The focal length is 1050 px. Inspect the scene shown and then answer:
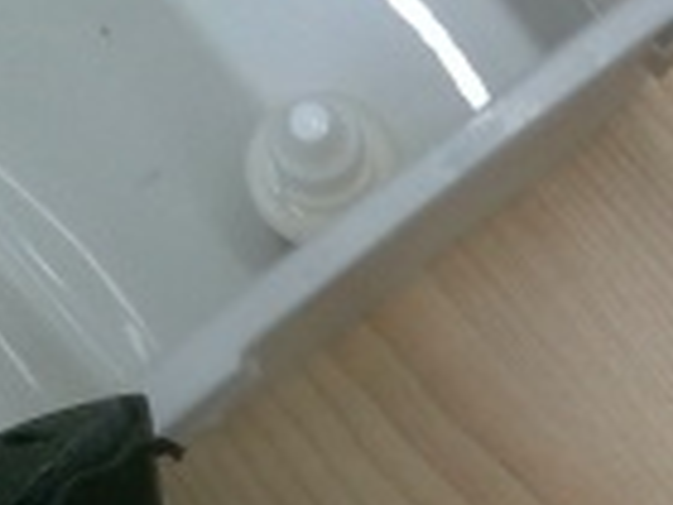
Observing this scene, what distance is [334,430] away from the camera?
25.8cm

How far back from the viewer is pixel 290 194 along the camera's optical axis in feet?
0.707

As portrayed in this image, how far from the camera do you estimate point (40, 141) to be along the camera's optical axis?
0.273 metres

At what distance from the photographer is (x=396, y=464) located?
0.255 m

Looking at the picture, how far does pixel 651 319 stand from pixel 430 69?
0.083 metres

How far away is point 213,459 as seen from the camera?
259 millimetres

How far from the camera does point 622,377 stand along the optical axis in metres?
0.253

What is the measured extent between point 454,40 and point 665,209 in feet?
0.221

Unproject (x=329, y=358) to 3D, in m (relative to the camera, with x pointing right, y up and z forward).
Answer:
(-0.001, -0.026, 0.260)

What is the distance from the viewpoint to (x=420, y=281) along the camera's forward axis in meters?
0.261

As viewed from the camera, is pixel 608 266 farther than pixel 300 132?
Yes

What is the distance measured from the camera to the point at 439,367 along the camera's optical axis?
0.845 ft

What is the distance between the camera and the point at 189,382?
0.134 m

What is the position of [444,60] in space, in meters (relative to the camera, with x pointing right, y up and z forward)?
(0.028, 0.048, 0.267)

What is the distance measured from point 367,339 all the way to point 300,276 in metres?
0.127

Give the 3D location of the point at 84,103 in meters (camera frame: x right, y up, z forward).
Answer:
(-0.057, 0.034, 0.273)

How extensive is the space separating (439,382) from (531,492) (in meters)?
0.035

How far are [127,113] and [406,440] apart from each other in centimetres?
10.2

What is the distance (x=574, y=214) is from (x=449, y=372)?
0.051 meters

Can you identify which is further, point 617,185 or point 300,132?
point 617,185

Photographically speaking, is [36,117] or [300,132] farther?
[36,117]
